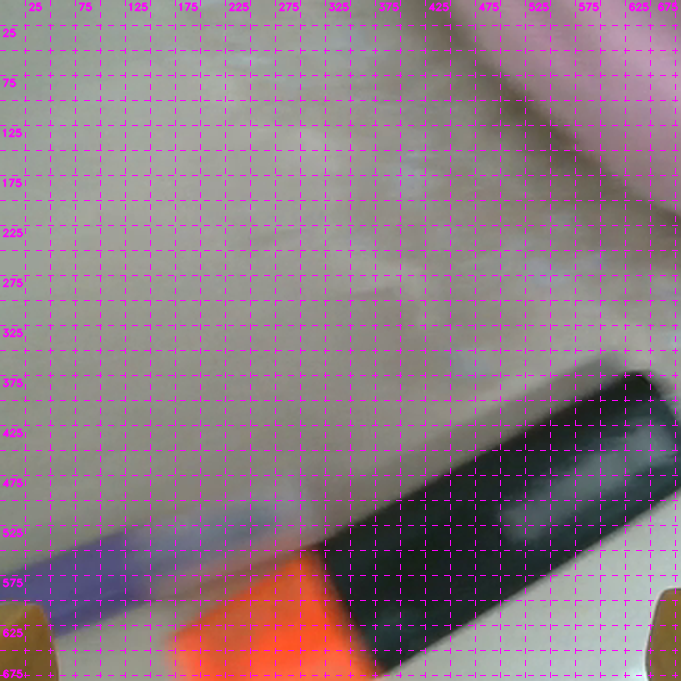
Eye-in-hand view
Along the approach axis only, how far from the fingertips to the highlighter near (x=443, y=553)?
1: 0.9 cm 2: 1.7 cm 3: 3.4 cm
3
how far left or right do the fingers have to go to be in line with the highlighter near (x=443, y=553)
right: 1.8 cm
